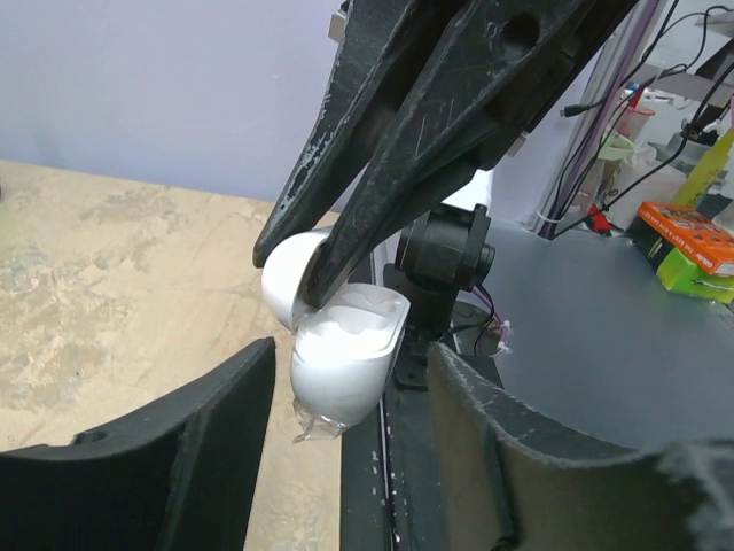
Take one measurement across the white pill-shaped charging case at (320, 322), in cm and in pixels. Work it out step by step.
True span ~ 4.0 cm
Edges: (263, 270), (386, 382)
Apparent span = sqrt((386 - 263)**2 + (382 - 270)**2) = 166 px
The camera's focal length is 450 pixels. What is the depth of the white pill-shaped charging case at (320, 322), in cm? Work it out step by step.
Depth = focal length * true span / apparent span = 450 * 4.0 / 166 = 10.8 cm
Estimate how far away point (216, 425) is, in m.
0.091
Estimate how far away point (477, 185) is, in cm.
40.6
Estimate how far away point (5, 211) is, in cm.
53.0
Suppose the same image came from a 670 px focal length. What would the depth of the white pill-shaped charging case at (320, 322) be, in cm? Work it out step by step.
Depth = focal length * true span / apparent span = 670 * 4.0 / 166 = 16.1 cm
